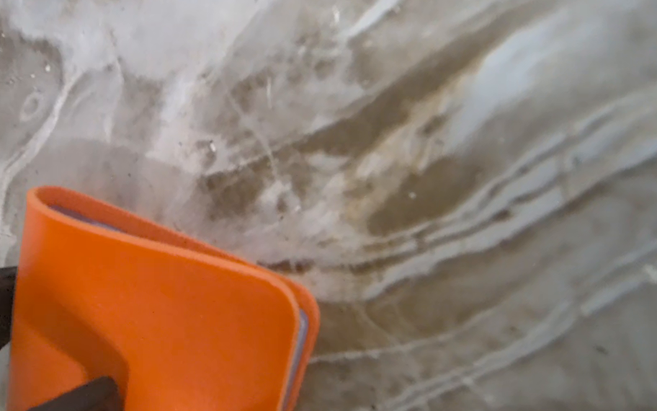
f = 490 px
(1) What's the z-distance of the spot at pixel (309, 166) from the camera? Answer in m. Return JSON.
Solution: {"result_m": 0.098}
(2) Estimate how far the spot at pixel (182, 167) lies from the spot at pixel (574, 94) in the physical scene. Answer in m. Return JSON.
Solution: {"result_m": 0.070}
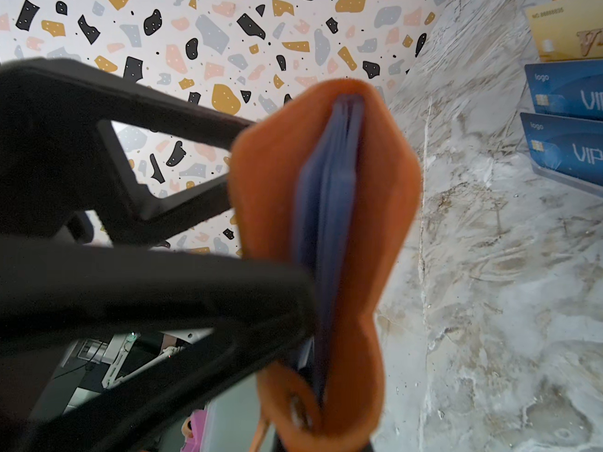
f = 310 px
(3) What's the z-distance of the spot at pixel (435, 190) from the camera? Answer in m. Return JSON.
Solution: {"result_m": 0.370}
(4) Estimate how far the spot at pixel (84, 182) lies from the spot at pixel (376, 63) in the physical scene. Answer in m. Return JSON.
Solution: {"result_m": 0.672}
